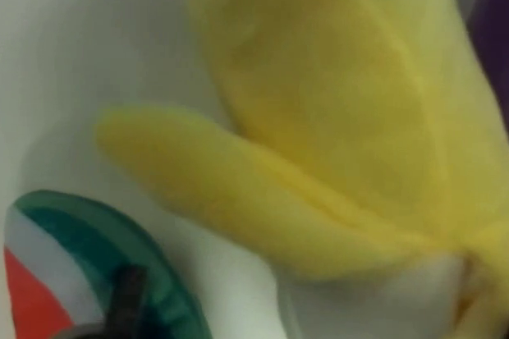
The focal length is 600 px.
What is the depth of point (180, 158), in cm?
12.6
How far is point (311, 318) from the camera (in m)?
0.13
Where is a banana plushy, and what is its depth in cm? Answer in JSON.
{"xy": [358, 183], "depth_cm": 11.6}
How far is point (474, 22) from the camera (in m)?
0.14
